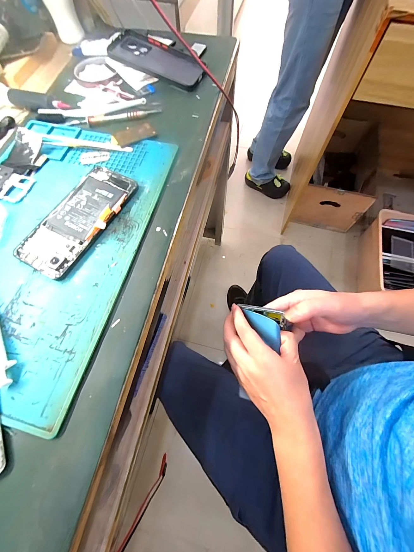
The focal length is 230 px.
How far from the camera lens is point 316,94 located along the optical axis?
97.7 centimetres

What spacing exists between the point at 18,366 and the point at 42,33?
0.63m

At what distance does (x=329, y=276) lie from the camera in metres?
1.21

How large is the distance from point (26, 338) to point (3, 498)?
12.9 cm

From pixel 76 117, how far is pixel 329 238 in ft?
3.84

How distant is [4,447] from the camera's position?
0.666ft

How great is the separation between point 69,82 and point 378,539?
76.6cm

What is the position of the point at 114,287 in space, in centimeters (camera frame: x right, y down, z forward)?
(-10.3, 1.3, 26.1)

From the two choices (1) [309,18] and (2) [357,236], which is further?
(2) [357,236]

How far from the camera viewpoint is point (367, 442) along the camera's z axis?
0.26 meters

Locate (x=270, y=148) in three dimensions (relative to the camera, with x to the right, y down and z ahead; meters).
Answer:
(0.289, -0.576, 1.062)

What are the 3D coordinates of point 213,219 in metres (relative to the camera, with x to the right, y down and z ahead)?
(0.028, -0.254, 1.056)

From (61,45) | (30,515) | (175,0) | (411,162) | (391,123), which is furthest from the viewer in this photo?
(411,162)

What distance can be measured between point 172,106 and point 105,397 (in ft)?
1.44

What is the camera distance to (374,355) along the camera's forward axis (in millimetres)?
438

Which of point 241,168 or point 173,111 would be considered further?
point 241,168

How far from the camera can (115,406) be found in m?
0.22

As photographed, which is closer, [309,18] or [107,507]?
[107,507]

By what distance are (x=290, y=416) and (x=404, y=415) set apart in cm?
12.4

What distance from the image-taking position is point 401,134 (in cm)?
112.5

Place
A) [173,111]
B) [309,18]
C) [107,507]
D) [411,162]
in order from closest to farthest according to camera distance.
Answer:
[107,507] → [173,111] → [309,18] → [411,162]

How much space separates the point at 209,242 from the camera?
1176mm

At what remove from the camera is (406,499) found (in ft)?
0.68
